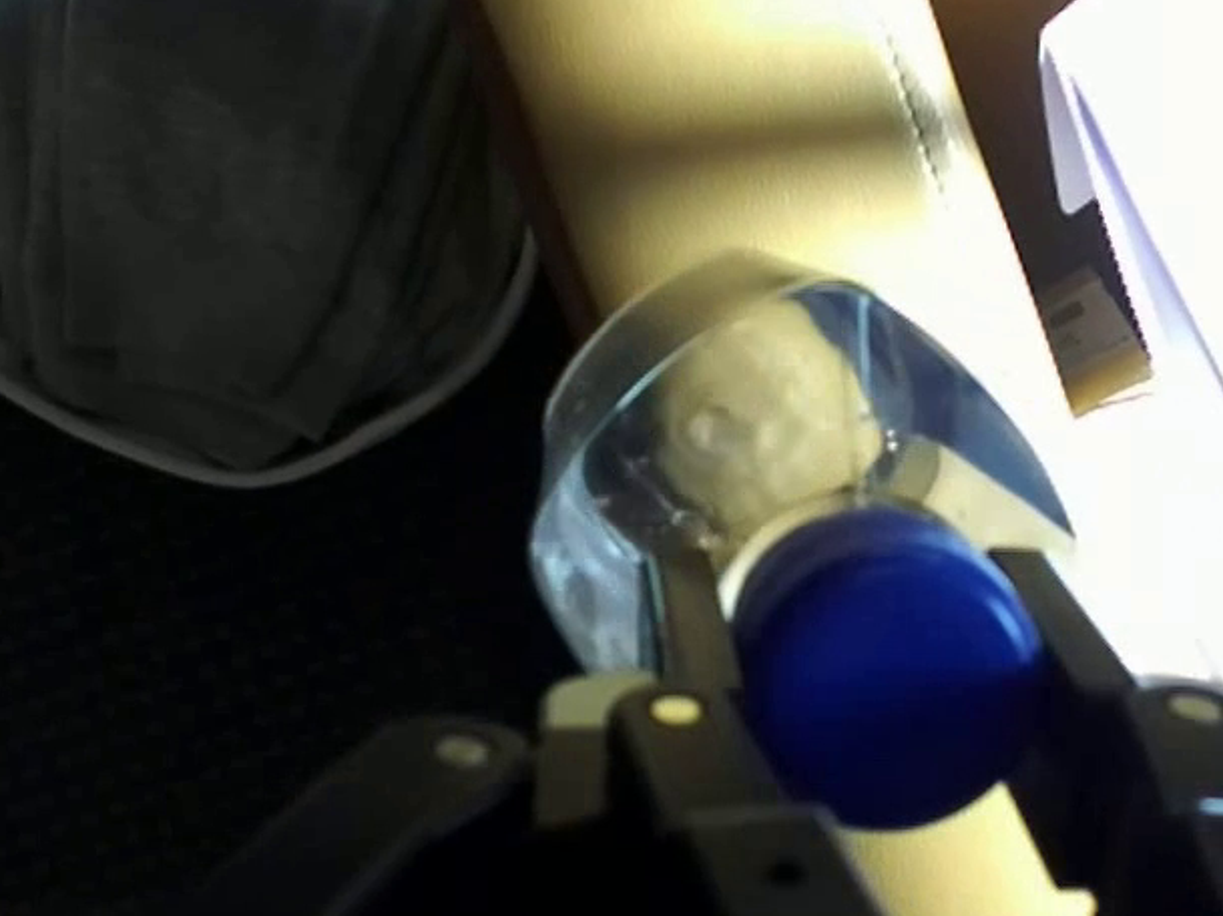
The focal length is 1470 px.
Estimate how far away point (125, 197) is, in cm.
70.6
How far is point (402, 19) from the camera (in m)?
0.681
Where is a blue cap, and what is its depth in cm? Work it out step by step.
Position in the image: (892, 653)
Edge pixels: (802, 527), (967, 803)
Size in pixels = √((967 − 802)² + (803 − 527)²) = 322 px
Real size ≈ 3.3 cm
Distance from the camera = focal length × real size / size in pixels = 1470 × 3.3 / 322 = 15.1 cm
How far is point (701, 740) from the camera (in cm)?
12.6
